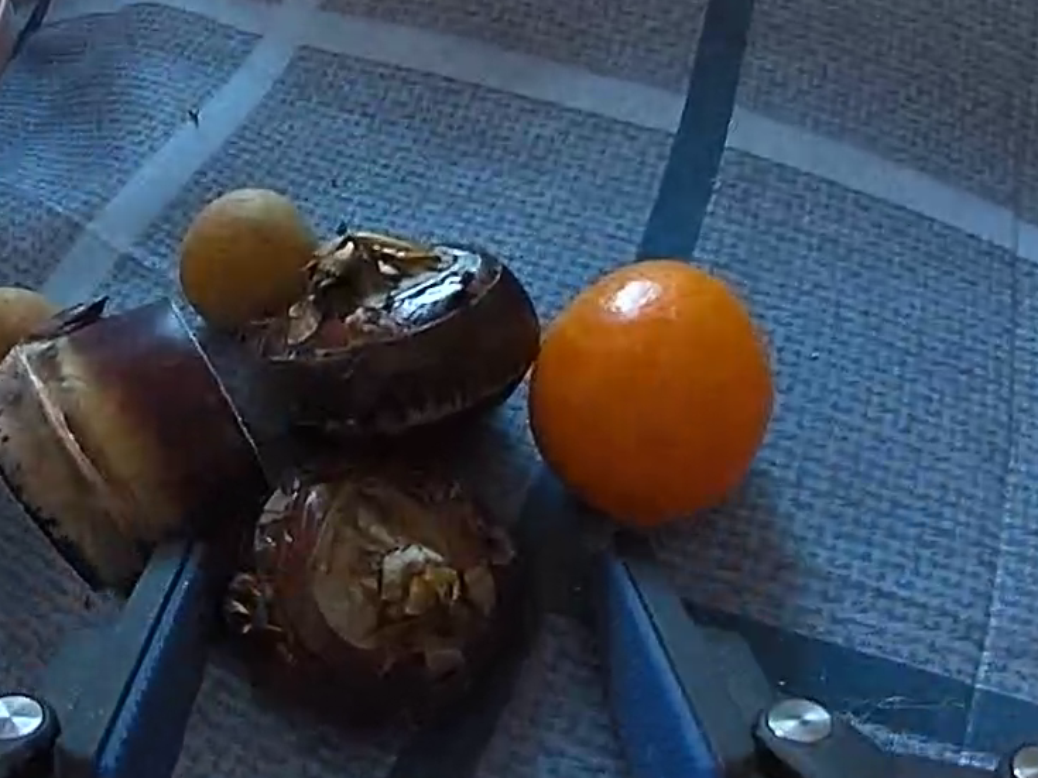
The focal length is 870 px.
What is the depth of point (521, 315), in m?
0.122
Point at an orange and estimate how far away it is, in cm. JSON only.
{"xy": [650, 396], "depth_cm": 11.2}
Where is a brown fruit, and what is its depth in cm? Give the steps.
Pixel: (249, 249)
Endpoints: (180, 283), (308, 228)
Apparent size = sqrt((308 - 180)**2 + (283 - 228)**2) = 139 px
True size ~ 2.5 cm
Distance = focal length * true size / apparent size = 870 * 2.5 / 139 = 15.6 cm
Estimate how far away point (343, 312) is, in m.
0.120
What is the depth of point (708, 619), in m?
0.117
